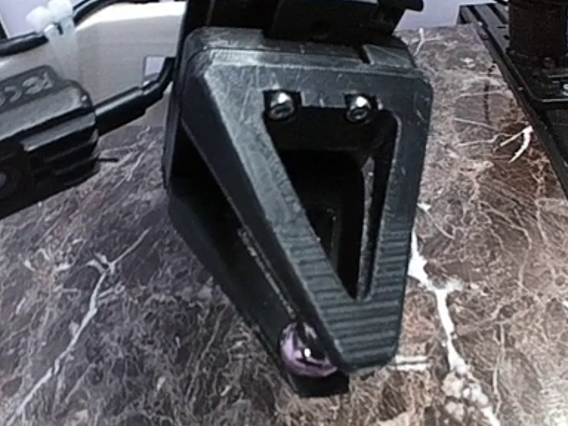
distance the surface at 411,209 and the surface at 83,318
27.2 cm.
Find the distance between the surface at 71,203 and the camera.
45.0 cm.
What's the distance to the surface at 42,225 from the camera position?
43.5 cm.
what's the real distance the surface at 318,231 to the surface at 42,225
36.2 cm.
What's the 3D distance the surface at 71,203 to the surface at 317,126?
38.5 cm.
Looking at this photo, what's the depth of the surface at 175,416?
25.0 cm.
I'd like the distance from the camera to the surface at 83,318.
32.3 cm.
